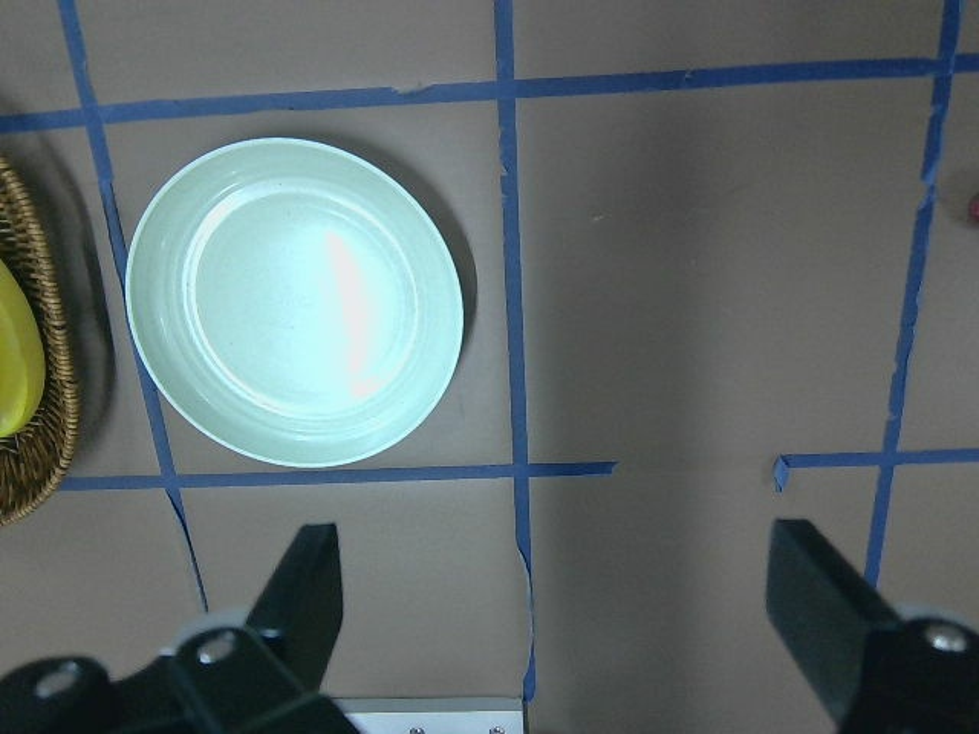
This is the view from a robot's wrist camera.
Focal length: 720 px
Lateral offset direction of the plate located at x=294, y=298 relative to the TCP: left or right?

I'm going with left.

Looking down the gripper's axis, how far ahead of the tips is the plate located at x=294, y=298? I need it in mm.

About 283 mm, forward only.

